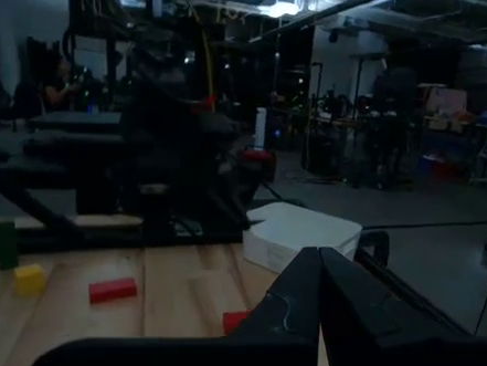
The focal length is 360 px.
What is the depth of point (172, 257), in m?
0.649
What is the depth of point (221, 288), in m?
0.561
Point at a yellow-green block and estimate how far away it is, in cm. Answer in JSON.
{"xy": [30, 275], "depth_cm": 49.3}
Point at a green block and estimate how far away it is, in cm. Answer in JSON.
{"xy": [2, 227], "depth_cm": 53.7}
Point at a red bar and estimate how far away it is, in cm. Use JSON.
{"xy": [116, 289], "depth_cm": 50.6}
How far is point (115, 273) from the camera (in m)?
0.571
